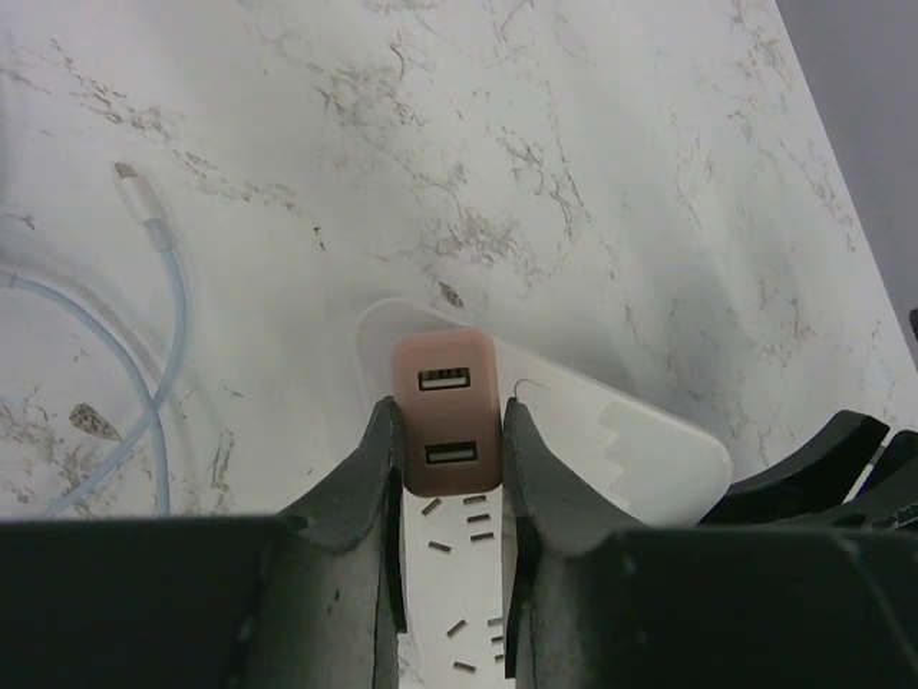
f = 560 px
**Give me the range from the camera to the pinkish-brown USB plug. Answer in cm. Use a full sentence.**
The photo places the pinkish-brown USB plug at a depth of 13.3 cm.

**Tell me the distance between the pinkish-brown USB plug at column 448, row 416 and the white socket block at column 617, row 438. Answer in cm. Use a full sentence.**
The estimated distance from the white socket block to the pinkish-brown USB plug is 8.1 cm.

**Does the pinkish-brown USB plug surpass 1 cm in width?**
Yep

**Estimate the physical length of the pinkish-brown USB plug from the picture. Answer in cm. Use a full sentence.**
The length of the pinkish-brown USB plug is about 3.9 cm.

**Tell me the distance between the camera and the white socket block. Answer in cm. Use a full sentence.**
From the look of it, the white socket block is 19.0 cm from the camera.

